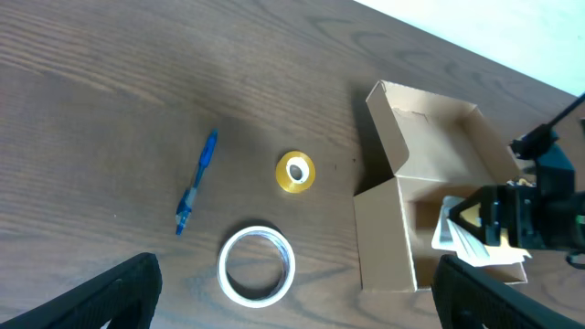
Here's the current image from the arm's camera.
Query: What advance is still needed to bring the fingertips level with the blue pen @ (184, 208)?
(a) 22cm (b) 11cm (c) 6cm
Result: (a) 22cm
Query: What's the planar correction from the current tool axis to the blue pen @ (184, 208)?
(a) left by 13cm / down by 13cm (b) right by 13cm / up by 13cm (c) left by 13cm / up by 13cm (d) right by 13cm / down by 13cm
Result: (a) left by 13cm / down by 13cm
